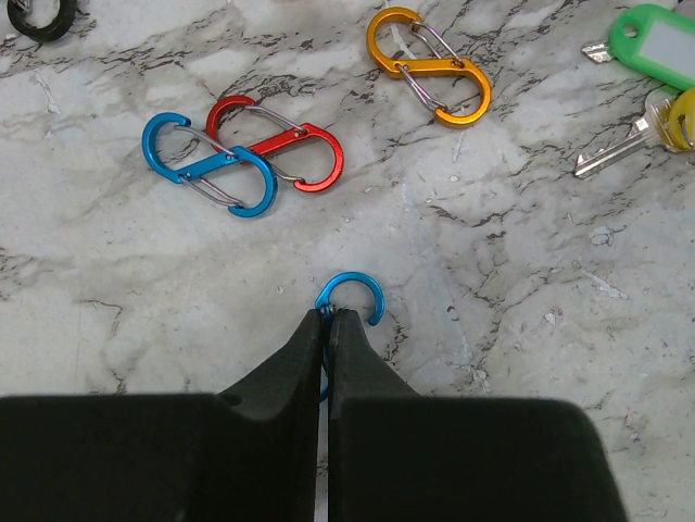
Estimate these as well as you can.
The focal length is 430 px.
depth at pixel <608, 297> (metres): 0.153
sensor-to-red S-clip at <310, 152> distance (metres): 0.152
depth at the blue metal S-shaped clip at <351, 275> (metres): 0.150
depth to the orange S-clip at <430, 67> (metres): 0.148
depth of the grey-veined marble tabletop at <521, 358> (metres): 0.153
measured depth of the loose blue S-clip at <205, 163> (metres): 0.145
